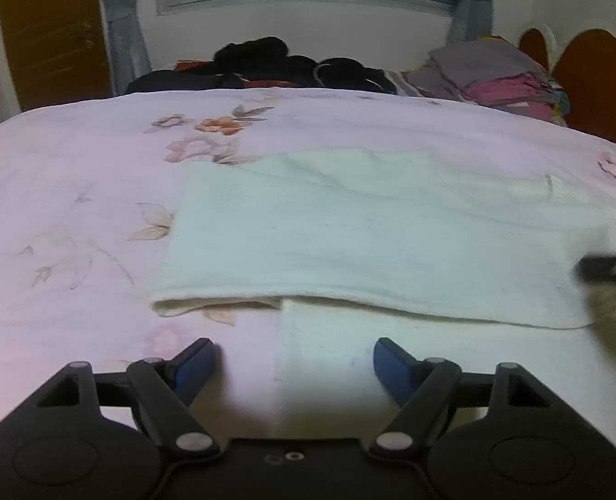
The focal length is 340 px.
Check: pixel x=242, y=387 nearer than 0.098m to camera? nope
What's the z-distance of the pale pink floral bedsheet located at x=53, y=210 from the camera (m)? approx. 0.227m
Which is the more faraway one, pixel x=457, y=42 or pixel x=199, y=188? pixel x=457, y=42
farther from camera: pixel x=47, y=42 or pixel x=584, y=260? pixel x=47, y=42
